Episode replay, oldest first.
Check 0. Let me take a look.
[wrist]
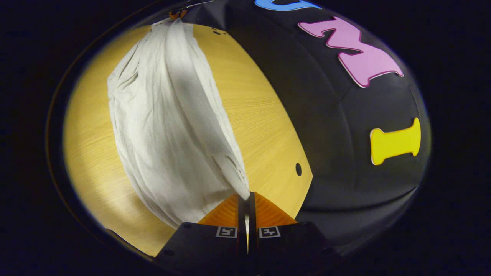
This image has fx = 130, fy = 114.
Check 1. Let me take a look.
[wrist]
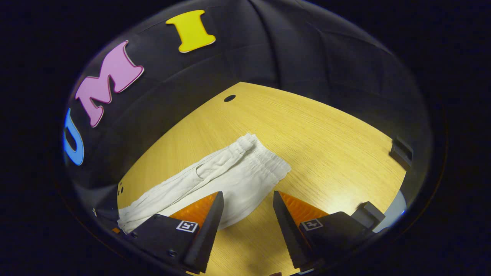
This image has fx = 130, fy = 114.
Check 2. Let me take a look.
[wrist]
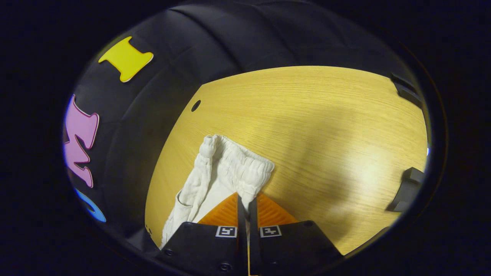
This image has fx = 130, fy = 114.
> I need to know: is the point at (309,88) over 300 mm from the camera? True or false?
false
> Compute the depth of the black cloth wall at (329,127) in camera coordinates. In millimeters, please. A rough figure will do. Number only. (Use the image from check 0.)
421
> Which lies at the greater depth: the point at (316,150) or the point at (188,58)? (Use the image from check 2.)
point at (188,58)
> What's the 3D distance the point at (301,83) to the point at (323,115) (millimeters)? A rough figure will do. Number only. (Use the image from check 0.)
172
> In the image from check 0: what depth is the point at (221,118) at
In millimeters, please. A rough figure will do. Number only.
218
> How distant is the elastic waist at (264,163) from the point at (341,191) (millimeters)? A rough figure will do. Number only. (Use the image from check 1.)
153
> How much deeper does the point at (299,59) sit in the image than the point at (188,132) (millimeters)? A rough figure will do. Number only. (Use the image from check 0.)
206
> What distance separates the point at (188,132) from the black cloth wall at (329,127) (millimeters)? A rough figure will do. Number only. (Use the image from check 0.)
503
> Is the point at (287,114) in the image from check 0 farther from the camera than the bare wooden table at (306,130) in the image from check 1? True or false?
true
